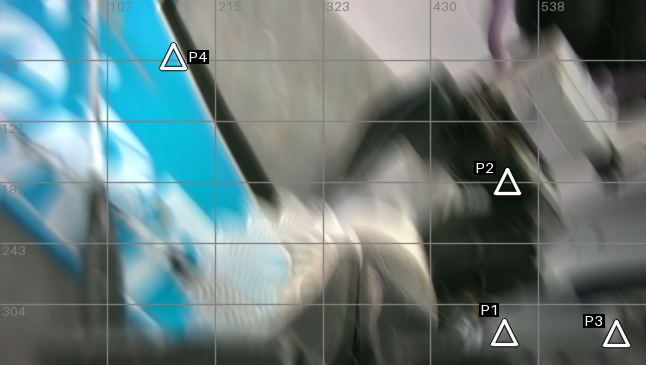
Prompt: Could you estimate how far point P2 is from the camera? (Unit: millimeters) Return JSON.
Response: {"estimate_mm": 241}

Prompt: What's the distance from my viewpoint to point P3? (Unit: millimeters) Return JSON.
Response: {"estimate_mm": 868}

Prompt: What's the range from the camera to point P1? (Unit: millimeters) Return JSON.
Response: {"estimate_mm": 630}

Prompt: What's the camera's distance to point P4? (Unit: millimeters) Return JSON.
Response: {"estimate_mm": 445}

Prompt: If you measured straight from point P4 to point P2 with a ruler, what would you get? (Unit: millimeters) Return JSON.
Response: {"estimate_mm": 344}

